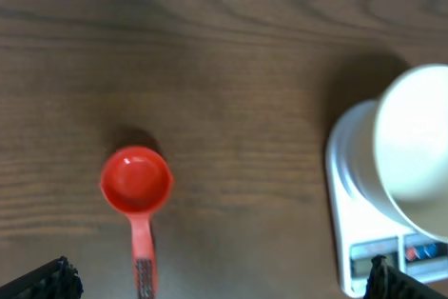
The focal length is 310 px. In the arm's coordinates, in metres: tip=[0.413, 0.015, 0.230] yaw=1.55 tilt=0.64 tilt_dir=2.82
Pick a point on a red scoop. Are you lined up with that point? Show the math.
Red scoop: pixel (137, 181)
Going straight down, the gripper lands at: (174, 236)
Gap right in the picture ~ -0.039 m
Gap up in the picture ~ 0.055 m
Picture right, in the arm's axes = (cos(yaw), sin(yaw)) = (cos(1.55), sin(1.55)) = (0.021, 1.000)
Picture up, in the arm's axes = (-sin(yaw), cos(yaw)) = (-1.000, 0.021)
Move = gap right * picture right + gap up * picture up = -0.039 * (0.021, 1.000) + 0.055 * (-1.000, 0.021) = (-0.056, -0.038) m
Goal = tip + move = (0.413, 0.015) + (-0.056, -0.038) = (0.357, -0.023) m
Length of the move = sqrt((-0.056)**2 + (-0.038)**2) = 0.068 m
Lined up (within 0.02 m)? 0.068 >= 0.02, so no
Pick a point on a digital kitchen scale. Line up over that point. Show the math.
Digital kitchen scale: pixel (371, 236)
Going straight down, the gripper lands at: (174, 236)
Gap right in the picture ~ 0.220 m
Gap up in the picture ~ 0.001 m
Picture right, in the arm's axes = (cos(yaw), sin(yaw)) = (cos(1.55), sin(1.55)) = (0.021, 1.000)
Picture up, in the arm's axes = (-sin(yaw), cos(yaw)) = (-1.000, 0.021)
Move = gap right * picture right + gap up * picture up = 0.220 * (0.021, 1.000) + 0.001 * (-1.000, 0.021) = (0.004, 0.220) m
Goal = tip + move = (0.413, 0.015) + (0.004, 0.220) = (0.417, 0.235) m
Length of the move = sqrt(0.004**2 + 0.220**2) = 0.220 m
Lined up before the move (within 0.02 m)? 0.220 >= 0.02, so no
